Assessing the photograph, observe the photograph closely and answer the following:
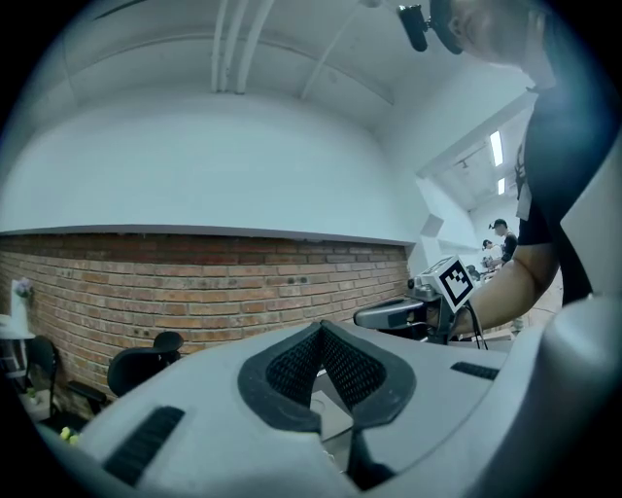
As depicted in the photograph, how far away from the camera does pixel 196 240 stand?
0.595m

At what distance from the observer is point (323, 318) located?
752 millimetres

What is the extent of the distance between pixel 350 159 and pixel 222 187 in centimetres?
101.3

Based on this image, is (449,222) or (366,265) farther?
(449,222)

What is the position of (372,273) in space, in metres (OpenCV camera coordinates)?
(0.416, 0.182, 1.000)

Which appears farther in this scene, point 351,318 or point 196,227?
point 351,318

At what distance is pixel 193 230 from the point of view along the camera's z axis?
52.8cm

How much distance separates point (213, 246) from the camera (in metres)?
0.625

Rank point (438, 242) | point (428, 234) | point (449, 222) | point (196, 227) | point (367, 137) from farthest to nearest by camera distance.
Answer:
point (449, 222), point (367, 137), point (438, 242), point (428, 234), point (196, 227)

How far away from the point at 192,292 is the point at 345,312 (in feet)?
2.631

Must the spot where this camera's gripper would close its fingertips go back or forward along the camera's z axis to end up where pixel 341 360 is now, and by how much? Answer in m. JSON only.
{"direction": "back", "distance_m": 0.032}

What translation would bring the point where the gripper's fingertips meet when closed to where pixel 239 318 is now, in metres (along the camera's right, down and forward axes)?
(-0.347, 0.265, 0.477)

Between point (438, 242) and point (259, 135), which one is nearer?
point (259, 135)

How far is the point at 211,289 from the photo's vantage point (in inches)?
22.50

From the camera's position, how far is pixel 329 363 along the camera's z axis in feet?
0.288

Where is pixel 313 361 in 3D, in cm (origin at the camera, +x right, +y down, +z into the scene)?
(-0.1, 8.0, 8.9)

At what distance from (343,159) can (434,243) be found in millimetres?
1173

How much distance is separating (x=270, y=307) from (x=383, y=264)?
2.859 ft

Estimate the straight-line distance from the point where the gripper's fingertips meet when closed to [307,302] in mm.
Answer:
679

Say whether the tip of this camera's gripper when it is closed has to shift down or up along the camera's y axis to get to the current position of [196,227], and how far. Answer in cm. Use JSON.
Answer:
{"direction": "up", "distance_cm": 14.2}

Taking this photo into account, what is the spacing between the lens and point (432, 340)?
0.163m

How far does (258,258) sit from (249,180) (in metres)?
0.396

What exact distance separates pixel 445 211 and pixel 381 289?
6.246 ft

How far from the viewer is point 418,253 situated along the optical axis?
3.708 feet

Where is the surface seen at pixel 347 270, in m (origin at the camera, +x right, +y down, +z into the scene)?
(0.211, 0.144, 0.916)

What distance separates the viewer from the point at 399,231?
3.582ft

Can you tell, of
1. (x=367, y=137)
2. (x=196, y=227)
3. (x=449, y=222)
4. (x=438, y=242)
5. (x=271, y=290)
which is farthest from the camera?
(x=449, y=222)
